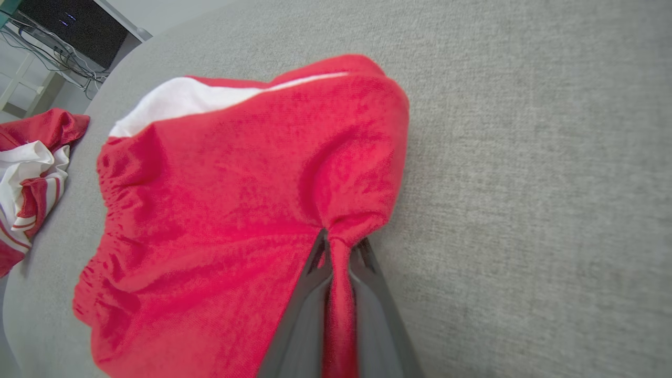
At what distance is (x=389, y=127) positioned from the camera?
3.20 inches

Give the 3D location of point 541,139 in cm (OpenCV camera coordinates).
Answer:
(7.7, -2.7, 9.4)

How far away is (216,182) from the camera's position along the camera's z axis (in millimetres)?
107

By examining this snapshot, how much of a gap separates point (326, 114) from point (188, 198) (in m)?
0.074

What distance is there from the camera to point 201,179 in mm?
108

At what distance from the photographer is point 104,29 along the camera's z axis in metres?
1.644

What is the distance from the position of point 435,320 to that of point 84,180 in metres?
0.355

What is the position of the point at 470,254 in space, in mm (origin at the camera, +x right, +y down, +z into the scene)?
(48, 15, 91)

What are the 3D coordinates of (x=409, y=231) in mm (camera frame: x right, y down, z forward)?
(30, 8, 102)

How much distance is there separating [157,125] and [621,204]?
0.564 ft

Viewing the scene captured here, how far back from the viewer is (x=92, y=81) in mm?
1710

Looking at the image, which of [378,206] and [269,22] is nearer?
[378,206]

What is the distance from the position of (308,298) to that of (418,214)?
58 mm

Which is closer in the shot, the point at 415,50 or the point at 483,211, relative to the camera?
the point at 483,211

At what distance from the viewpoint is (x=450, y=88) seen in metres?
0.117

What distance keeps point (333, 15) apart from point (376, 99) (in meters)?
0.144

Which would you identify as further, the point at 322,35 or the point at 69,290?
the point at 69,290

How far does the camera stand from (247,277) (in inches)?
4.26

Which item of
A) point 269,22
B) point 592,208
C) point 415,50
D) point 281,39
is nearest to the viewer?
point 592,208

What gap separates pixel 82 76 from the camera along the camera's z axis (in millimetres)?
1672

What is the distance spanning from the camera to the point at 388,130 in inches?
3.20

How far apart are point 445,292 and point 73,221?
337 millimetres

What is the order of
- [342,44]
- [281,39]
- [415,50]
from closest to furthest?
[415,50]
[342,44]
[281,39]
